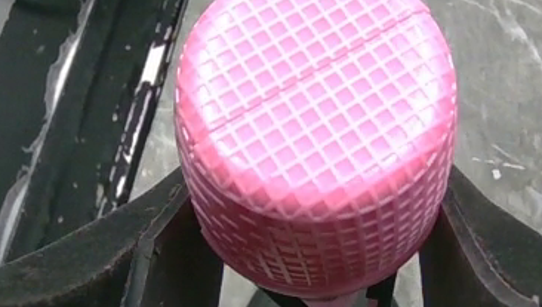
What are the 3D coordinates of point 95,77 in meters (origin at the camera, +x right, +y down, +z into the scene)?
(-0.126, -0.056, 0.482)

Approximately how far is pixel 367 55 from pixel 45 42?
0.44m

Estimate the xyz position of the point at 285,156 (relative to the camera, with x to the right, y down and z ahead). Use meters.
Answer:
(0.002, 0.000, 0.088)

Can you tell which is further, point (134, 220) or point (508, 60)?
point (508, 60)

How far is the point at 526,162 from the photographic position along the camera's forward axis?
1.537 ft

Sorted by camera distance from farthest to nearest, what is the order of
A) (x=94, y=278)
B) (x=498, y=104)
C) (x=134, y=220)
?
(x=498, y=104), (x=134, y=220), (x=94, y=278)

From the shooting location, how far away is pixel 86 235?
0.10m

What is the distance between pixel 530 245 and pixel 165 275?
0.05 metres

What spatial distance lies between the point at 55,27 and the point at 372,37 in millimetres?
438

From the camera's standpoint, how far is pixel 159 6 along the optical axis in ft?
1.63

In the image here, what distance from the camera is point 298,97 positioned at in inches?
3.60

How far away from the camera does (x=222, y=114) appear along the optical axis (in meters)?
0.09

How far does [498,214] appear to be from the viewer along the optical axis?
9.9cm

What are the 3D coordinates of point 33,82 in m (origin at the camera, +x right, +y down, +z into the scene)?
(-0.168, -0.052, 0.478)

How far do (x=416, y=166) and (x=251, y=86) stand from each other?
2.6cm

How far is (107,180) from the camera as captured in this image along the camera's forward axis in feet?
1.52

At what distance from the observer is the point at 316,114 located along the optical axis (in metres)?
0.09

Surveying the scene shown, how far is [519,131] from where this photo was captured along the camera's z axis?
47.5cm

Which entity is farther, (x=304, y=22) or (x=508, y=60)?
(x=508, y=60)

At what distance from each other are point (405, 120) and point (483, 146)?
0.41 meters

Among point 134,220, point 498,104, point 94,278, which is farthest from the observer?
point 498,104
